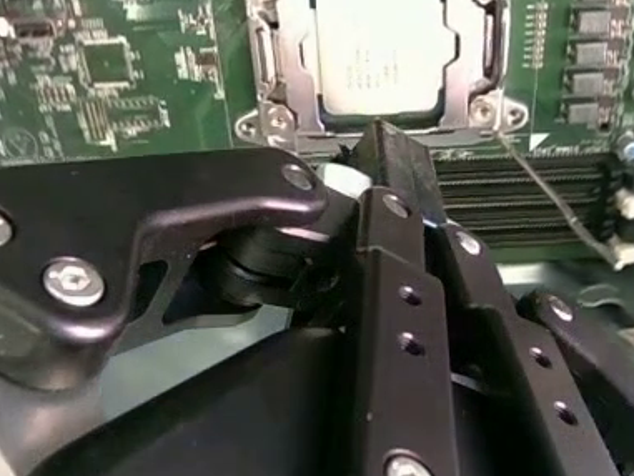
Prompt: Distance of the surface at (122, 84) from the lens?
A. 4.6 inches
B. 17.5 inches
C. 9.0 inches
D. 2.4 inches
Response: C

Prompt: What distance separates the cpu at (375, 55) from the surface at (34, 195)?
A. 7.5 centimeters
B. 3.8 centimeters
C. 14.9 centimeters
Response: C

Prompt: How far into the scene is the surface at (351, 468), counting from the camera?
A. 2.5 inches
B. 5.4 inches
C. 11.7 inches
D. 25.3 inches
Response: A

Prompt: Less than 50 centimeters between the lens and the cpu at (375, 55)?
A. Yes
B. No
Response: A

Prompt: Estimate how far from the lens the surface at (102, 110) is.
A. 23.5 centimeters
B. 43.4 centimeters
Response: A

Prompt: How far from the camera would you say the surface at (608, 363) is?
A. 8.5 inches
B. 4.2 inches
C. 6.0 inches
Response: B

